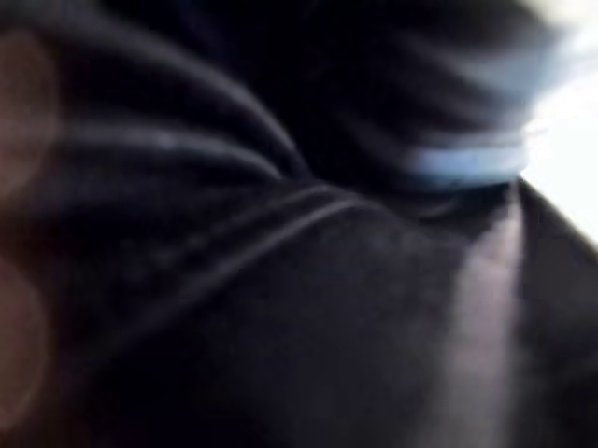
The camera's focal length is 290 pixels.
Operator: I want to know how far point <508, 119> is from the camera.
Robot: I'd estimate 11.1 centimeters.
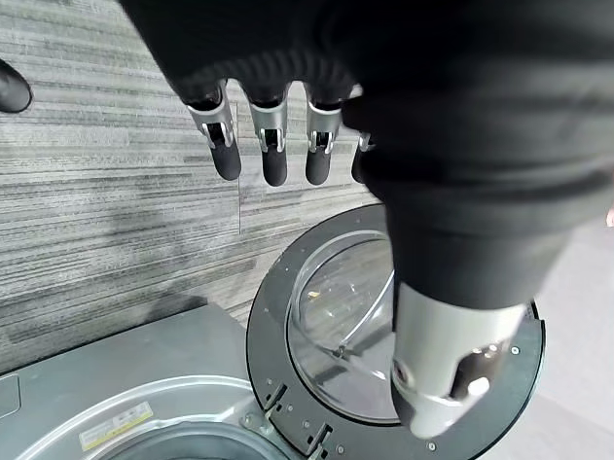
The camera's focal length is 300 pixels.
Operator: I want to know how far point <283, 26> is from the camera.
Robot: I'd estimate 6.7 centimeters.
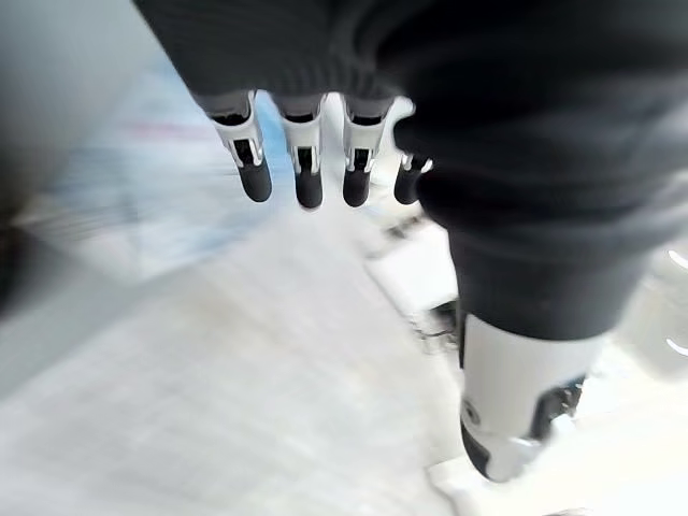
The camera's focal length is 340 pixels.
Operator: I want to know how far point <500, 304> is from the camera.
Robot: I'd estimate 7.4 centimeters.
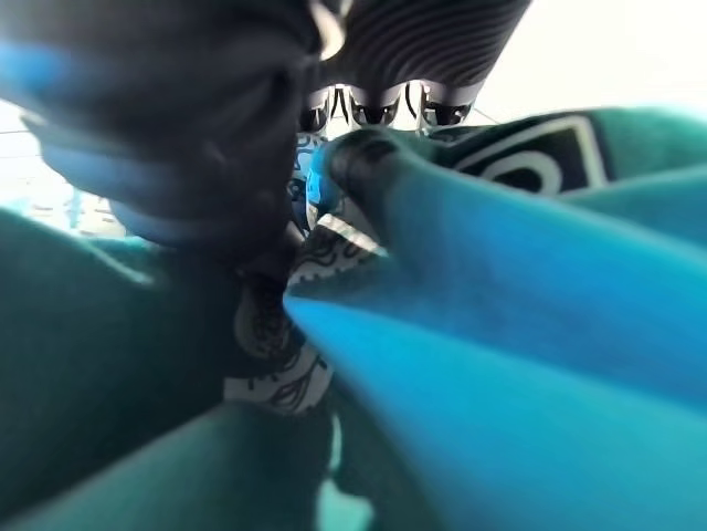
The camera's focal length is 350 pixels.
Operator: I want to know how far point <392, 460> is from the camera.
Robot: I'd estimate 5.2 centimeters.
